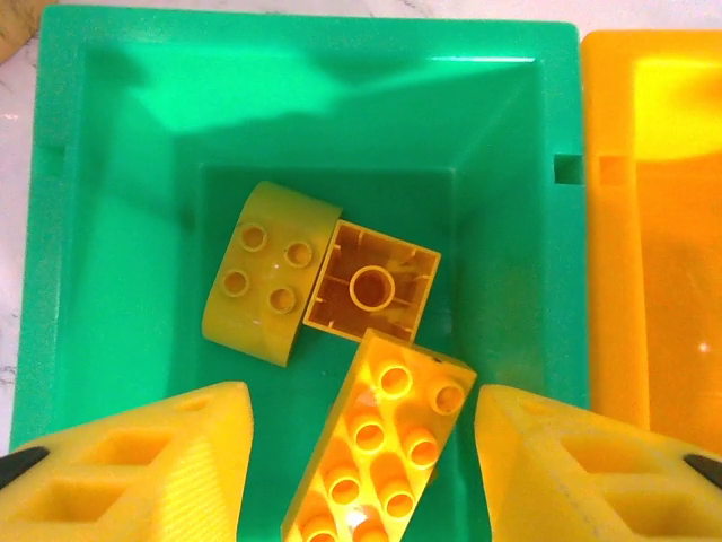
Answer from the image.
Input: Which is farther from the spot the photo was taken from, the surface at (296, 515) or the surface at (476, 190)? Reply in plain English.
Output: The surface at (476, 190) is further away.
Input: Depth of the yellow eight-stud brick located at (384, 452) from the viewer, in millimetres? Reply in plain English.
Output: The depth is 118 mm.
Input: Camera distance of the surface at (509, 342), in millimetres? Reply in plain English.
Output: About 114 mm from the camera.
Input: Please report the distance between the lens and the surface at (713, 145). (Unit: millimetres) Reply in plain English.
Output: Roughly 144 mm.
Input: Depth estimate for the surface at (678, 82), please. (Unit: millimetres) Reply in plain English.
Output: I'd estimate 106 mm.
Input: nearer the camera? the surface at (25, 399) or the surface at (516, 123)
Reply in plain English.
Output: The surface at (25, 399), by the look of it.
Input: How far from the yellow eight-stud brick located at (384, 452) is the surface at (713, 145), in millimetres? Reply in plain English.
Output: I'd say 144 mm.
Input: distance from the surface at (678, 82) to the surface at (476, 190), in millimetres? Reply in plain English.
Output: Somewhere around 57 mm.
